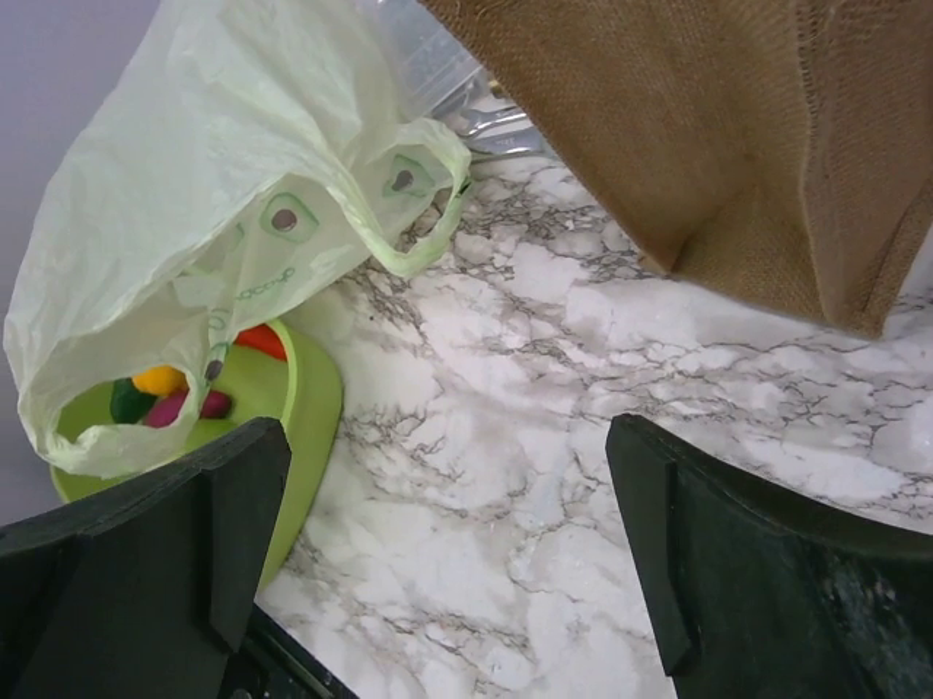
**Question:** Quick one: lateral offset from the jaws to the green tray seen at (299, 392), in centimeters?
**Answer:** 12.2 centimeters left

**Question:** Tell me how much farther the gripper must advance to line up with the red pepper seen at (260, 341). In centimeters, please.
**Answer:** 27.5 centimeters

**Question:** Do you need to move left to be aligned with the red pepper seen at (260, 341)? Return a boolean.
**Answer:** True

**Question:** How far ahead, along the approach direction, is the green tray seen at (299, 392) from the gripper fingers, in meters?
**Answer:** 0.176 meters

